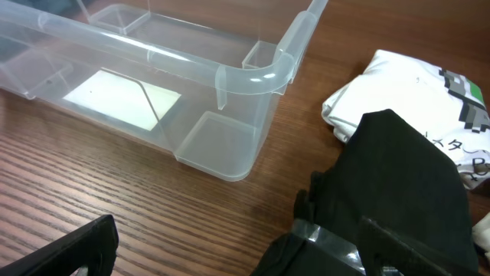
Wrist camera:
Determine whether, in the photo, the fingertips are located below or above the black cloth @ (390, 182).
In the photo, the fingertips are below the black cloth @ (390, 182).

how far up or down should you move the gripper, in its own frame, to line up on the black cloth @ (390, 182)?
Move the gripper 3.8 cm down.

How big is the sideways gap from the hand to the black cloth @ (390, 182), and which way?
Estimate: 11.2 cm to the right.

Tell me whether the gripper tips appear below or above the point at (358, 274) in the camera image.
In the camera image, the gripper tips are above the point at (358, 274).

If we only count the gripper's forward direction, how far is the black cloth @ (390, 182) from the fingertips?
I'd say 8.5 cm.

